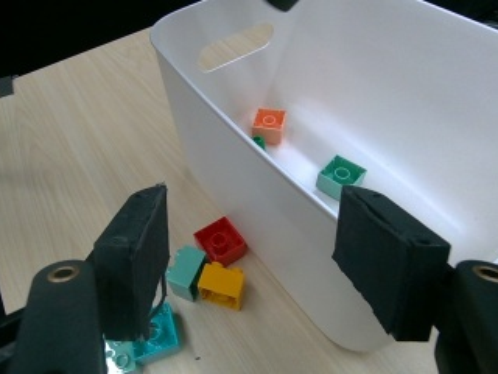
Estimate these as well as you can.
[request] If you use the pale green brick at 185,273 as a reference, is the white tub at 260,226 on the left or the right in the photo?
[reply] right
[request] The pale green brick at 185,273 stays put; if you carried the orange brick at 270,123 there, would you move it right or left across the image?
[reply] left
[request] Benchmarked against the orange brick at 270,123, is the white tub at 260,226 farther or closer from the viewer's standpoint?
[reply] closer
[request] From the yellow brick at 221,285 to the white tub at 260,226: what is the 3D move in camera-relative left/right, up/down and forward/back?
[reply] right by 26mm, up by 45mm, back by 19mm
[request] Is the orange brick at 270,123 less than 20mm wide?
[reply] no
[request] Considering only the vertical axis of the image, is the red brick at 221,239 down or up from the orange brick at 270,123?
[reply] down
